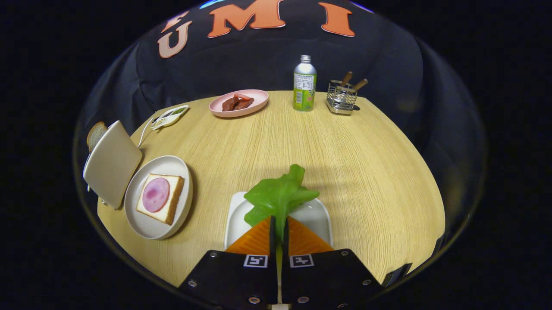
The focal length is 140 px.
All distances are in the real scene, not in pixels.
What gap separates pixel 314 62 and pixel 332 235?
692mm

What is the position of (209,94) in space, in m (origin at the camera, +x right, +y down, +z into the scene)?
(-0.388, -0.426, 0.632)

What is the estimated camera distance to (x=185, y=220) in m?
0.169

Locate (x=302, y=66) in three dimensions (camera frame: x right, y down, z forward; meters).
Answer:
(0.061, -0.286, 0.287)

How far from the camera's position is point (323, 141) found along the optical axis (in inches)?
11.97

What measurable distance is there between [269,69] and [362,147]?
54.9 centimetres

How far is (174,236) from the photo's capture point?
5.66 inches

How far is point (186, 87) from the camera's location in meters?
0.588

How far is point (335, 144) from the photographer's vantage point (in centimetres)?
29.6

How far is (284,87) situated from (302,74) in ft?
1.056

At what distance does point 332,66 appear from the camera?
0.460 metres

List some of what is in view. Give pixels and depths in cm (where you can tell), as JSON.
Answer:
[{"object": "small flat packet", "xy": [170, 116], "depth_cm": 41.2}, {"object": "green bottle", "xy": [304, 84], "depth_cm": 32.2}, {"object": "round white plate", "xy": [149, 227]}, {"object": "white square tray", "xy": [317, 215], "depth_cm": 17.5}, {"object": "leafy greens", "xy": [280, 193]}, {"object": "toaster", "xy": [111, 164]}]

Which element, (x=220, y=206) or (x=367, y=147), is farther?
(x=367, y=147)

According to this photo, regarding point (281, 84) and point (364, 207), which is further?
point (281, 84)

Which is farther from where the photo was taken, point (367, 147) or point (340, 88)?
point (340, 88)

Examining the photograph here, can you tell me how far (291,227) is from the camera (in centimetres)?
11.7

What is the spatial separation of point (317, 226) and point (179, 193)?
0.231 metres

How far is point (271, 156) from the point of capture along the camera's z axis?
272 millimetres
